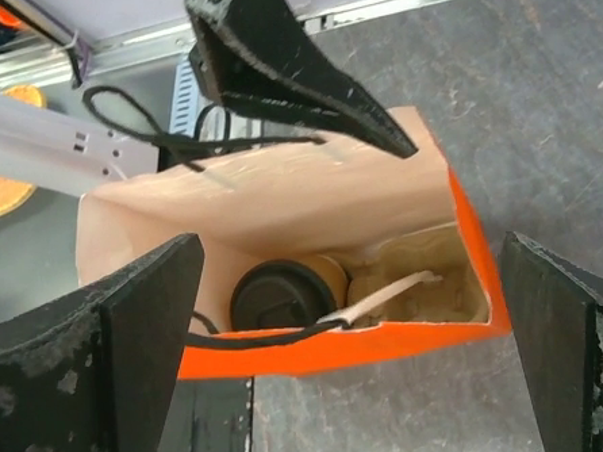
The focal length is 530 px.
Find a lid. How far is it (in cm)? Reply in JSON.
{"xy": [280, 294], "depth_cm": 39.8}
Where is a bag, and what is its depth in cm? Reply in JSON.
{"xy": [361, 211], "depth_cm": 41.1}
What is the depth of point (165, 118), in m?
0.690
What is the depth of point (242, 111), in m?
0.210
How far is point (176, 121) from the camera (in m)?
0.678
